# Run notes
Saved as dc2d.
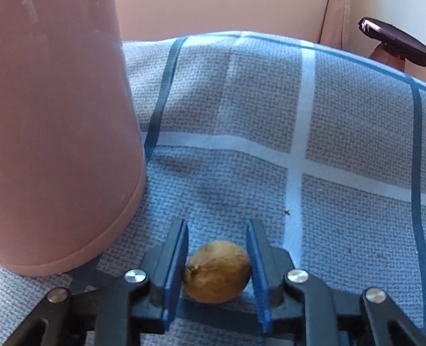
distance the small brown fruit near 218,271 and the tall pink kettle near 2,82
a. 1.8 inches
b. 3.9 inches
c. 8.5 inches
b
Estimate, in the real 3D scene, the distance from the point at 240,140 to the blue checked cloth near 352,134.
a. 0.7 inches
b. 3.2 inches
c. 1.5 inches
b
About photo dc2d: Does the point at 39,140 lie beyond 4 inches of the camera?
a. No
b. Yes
a
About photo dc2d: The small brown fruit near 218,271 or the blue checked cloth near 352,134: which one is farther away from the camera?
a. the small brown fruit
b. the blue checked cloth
b
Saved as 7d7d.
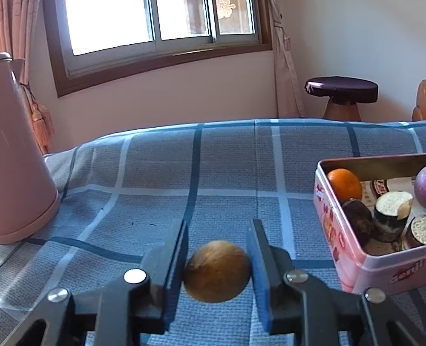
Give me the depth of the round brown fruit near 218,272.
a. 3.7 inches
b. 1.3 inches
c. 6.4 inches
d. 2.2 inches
a
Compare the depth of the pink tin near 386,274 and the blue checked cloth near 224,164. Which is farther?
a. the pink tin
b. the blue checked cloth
b
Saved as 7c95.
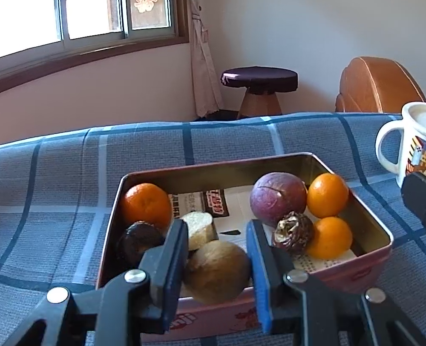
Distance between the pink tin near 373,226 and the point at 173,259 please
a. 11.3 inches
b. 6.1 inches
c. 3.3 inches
b
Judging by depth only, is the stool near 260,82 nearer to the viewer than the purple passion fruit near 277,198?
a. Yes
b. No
b
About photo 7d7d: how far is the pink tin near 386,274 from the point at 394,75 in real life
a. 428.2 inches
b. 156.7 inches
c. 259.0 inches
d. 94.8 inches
d
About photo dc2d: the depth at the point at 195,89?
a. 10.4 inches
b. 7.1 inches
b
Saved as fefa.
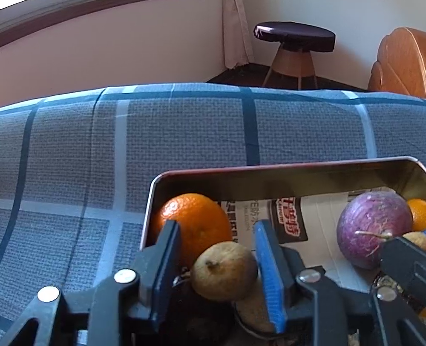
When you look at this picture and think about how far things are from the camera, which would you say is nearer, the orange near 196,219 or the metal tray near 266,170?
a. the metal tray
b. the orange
b
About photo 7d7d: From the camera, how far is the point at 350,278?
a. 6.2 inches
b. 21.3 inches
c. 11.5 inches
a
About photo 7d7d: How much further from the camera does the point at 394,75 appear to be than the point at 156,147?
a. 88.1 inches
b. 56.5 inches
b
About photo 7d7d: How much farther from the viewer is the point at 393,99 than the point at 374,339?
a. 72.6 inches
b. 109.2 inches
a
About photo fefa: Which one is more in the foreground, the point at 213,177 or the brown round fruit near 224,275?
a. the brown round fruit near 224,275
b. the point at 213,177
a
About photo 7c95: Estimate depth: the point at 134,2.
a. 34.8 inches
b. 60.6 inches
b
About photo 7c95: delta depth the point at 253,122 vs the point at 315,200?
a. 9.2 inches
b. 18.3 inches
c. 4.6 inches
c
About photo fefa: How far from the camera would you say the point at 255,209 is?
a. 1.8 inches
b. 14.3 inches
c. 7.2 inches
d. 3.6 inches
c
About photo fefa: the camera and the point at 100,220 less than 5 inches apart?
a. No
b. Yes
a
